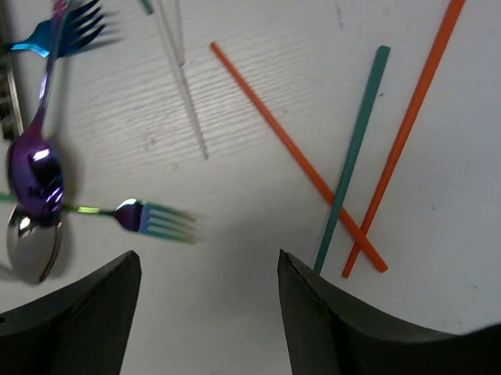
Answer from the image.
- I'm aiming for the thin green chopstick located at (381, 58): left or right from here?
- Confirmed: right.
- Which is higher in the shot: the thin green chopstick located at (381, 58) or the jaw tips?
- In the shot, the thin green chopstick located at (381, 58) appears higher than the jaw tips.
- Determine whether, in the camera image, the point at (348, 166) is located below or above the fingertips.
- The point at (348, 166) appears above the fingertips in the camera image.
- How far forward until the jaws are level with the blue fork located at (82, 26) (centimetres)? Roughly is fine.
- It's 16 centimetres.
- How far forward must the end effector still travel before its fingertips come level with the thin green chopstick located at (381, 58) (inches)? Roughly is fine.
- 5 inches along the approach axis.
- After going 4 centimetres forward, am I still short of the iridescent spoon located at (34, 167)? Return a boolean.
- True
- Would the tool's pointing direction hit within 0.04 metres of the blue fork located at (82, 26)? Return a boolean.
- False
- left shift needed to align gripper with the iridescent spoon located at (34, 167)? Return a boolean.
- True
